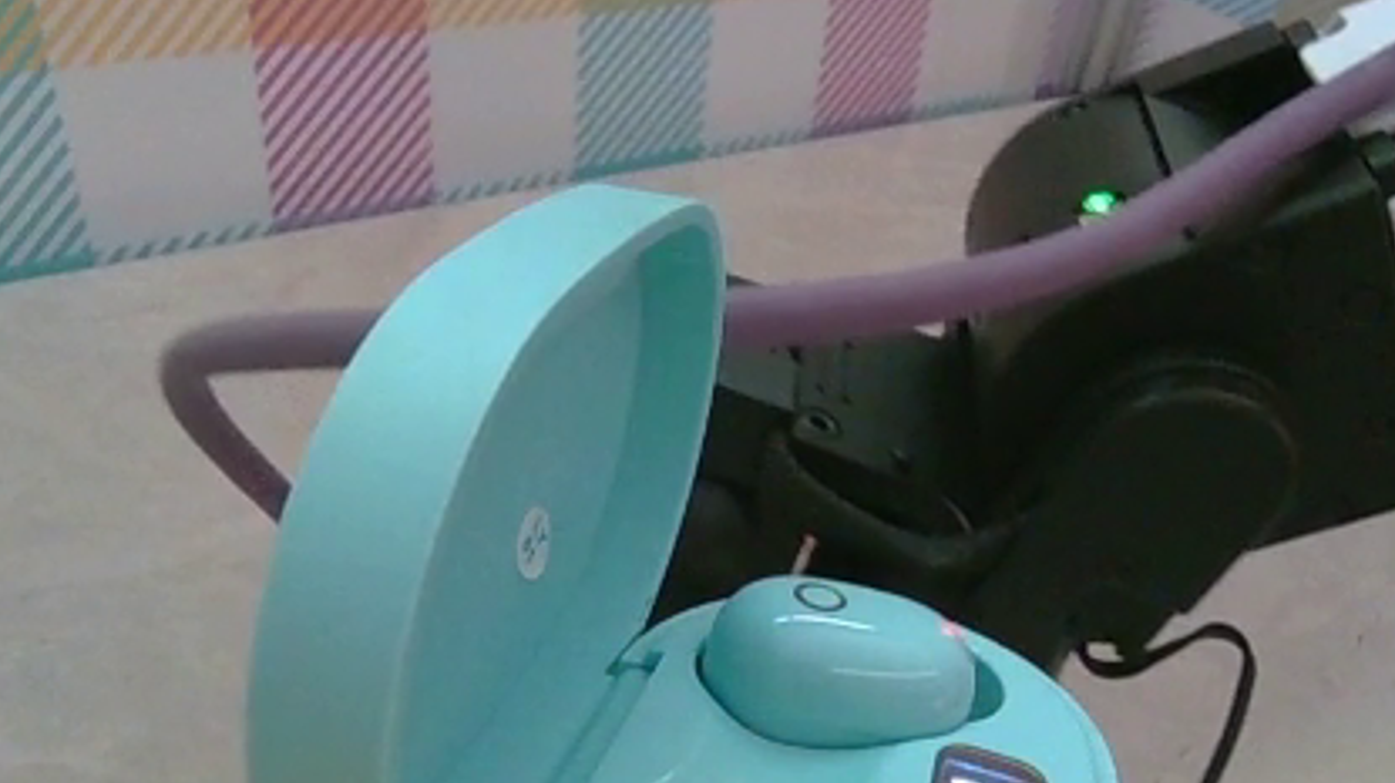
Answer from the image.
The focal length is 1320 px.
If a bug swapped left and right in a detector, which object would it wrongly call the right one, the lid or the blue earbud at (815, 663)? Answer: the lid
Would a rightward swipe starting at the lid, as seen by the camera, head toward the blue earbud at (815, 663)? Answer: yes
